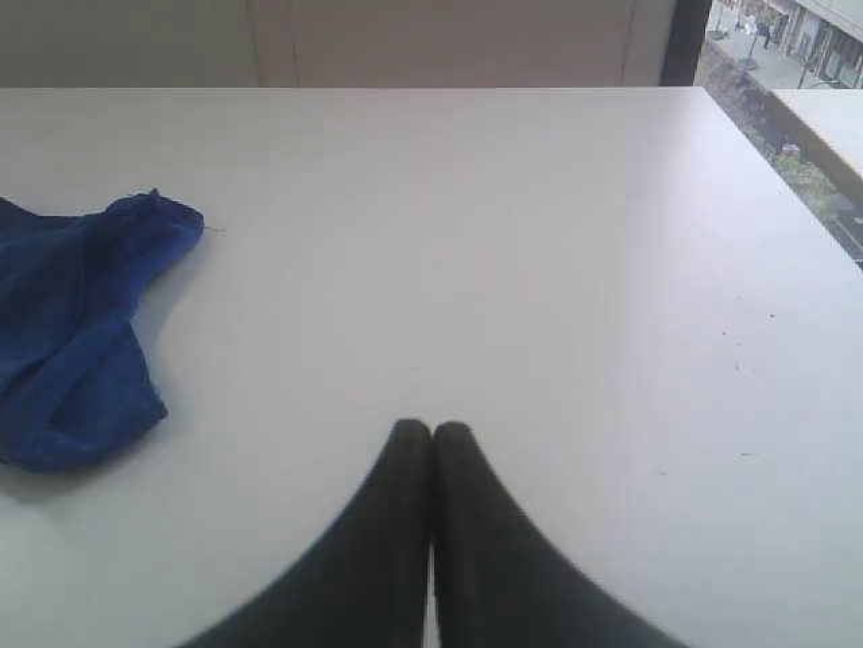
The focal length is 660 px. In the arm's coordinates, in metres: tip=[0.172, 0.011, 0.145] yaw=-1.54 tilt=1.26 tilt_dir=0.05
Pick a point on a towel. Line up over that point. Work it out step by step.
Towel: at (78, 398)
Where the gripper would land: below the picture
Gap right in the picture ≈ -0.176 m
Gap up in the picture ≈ 0.157 m
Picture right, in the arm's axes = (cos(yaw), sin(yaw)) = (cos(-1.54), sin(-1.54)) = (0.031, -1.000)
Picture up, in the arm's axes = (-sin(yaw), cos(yaw)) = (1.000, 0.031)
Move = gap right × picture right + gap up × picture up = -0.176 × (0.031, -1.000) + 0.157 × (1.000, 0.031) = (0.152, 0.181) m
Target = tip + move = (0.172, 0.011) + (0.152, 0.181) = (0.324, 0.192) m
Length of the move = √(0.152² + 0.181²) = 0.236 m
Lined up already (within 0.02 m)? 0.236 ≥ 0.02, so no
